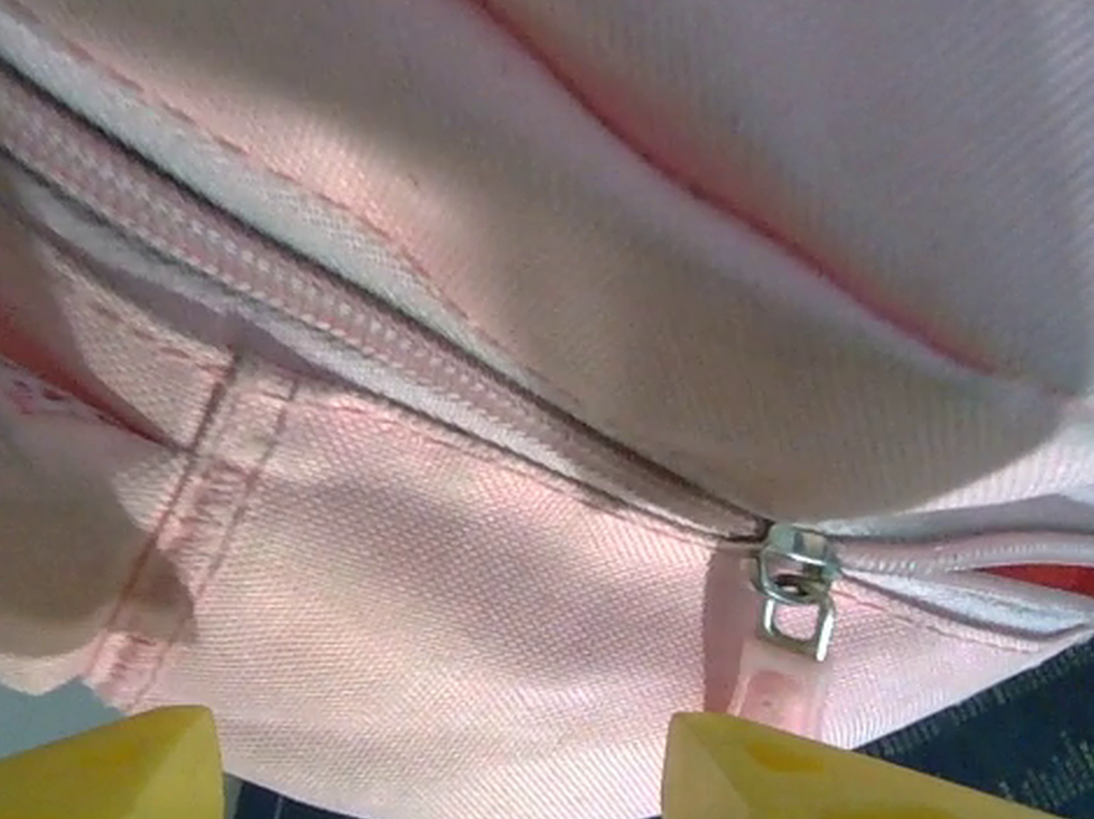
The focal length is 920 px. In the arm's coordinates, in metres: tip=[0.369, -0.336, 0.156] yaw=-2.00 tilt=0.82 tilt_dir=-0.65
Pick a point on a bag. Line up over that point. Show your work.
Bag: pixel (415, 403)
Spot straight below the gripper: (382, 750)
Gap right in the picture ≈ -0.004 m
Gap up in the picture ≈ 0.037 m
Picture right, in the arm's axes = (cos(yaw), sin(yaw)) = (cos(-2.00), sin(-2.00)) = (-0.416, -0.909)
Picture up, in the arm's axes = (-sin(yaw), cos(yaw)) = (0.909, -0.416)
Move = gap right × picture right + gap up × picture up = -0.004 × (-0.416, -0.909) + 0.037 × (0.909, -0.416) = (0.035, -0.012) m
Target = tip + move = (0.369, -0.336) + (0.035, -0.012) = (0.404, -0.348) m
Distance to move = √(0.035² + (-0.012)²) = 0.037 m
Lined up to begin with (within 0.02 m)? 0.037 ≥ 0.02, so no
